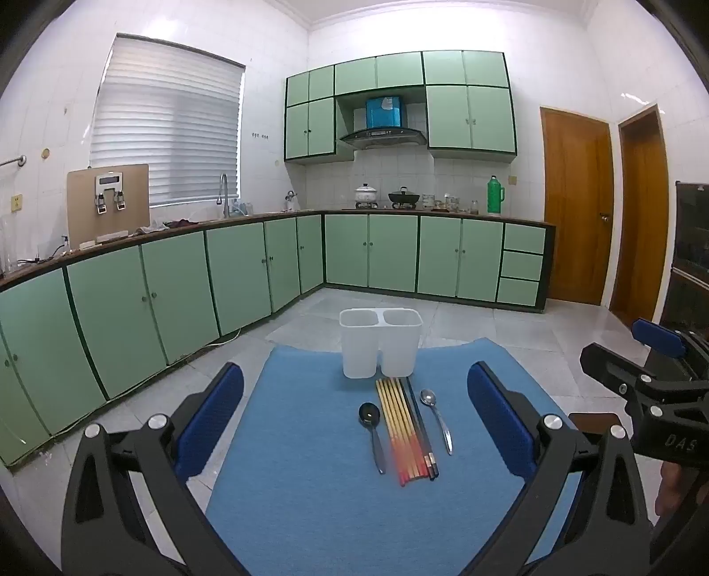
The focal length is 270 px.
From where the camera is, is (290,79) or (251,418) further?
(290,79)

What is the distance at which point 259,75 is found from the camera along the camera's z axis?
2.030 metres

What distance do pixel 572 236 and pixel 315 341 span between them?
2698 mm

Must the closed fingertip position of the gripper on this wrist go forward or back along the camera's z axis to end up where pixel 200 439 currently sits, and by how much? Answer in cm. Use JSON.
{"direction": "back", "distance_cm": 6.1}

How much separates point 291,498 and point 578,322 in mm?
2529

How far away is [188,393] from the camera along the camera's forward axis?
1113mm

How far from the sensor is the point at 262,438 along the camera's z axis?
0.359m

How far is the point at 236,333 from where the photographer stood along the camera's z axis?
5.732ft

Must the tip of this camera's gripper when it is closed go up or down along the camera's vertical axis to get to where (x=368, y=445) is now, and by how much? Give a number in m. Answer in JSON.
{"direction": "down", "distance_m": 0.196}

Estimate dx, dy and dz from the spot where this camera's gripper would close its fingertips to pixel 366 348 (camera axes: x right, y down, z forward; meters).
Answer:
(0.018, 0.073, 0.359)

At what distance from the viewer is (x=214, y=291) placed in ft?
4.942

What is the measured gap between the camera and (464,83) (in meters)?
1.768

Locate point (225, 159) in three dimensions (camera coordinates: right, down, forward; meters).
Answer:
(-1.161, -1.154, 1.998)

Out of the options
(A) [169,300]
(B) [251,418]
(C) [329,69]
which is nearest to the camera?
(B) [251,418]

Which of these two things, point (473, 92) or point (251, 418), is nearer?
point (251, 418)

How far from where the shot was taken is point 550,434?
0.057 m

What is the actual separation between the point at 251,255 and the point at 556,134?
3.106 meters

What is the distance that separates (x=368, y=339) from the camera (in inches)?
18.97

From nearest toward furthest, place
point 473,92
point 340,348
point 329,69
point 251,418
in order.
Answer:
point 251,418 → point 340,348 → point 473,92 → point 329,69

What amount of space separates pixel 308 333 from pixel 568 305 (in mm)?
2539

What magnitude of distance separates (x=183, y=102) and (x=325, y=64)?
207.2cm

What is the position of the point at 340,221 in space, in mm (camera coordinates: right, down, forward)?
(-157, -661, 2560)

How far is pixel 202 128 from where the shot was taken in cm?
167.8

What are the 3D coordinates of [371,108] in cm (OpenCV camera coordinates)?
(14.5, -185.1, 232.3)

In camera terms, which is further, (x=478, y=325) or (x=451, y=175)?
(x=451, y=175)

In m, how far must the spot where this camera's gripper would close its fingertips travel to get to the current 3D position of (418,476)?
0.281

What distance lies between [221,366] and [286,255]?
41.61 inches
